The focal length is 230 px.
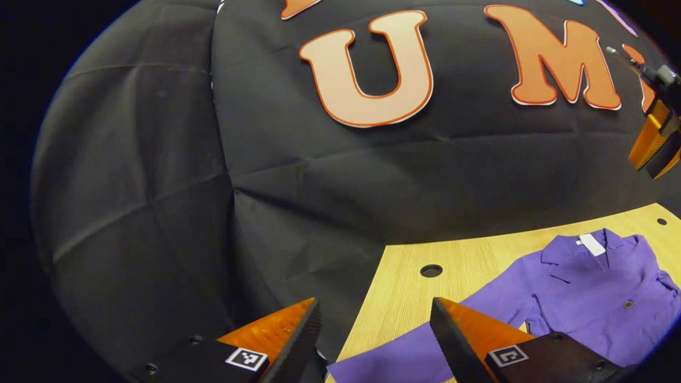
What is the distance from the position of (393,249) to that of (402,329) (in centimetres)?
36.3

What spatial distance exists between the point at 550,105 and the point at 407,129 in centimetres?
39.3

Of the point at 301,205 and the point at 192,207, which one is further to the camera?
the point at 301,205

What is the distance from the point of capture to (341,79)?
1.746 feet

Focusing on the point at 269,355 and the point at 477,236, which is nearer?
the point at 269,355

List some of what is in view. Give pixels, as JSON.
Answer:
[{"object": "garment", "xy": [601, 291]}]

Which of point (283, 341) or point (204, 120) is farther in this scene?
point (204, 120)

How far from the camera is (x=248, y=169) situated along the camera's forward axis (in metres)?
0.72

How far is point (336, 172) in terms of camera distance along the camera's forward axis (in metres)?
0.65

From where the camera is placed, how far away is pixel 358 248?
77.5 cm

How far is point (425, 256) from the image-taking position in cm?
63.0

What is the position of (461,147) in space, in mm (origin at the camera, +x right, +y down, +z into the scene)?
(296, -129, 503)

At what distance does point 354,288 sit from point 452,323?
714 mm

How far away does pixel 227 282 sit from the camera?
63.4cm

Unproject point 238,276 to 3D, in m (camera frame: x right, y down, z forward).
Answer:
(-0.367, 0.325, 0.690)

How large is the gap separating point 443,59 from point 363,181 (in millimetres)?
430

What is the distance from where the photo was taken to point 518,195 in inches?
19.68

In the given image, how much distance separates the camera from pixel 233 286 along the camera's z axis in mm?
657
